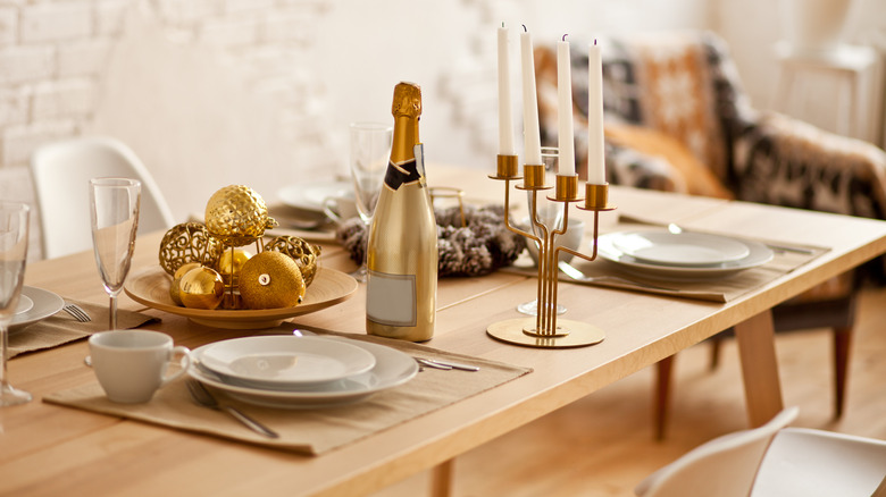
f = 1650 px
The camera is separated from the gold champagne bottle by 2.0 meters.
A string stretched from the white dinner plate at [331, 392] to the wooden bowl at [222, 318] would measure 0.3 meters.
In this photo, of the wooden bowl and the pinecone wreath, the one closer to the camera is the wooden bowl.
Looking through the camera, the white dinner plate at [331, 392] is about 1.8 meters away.
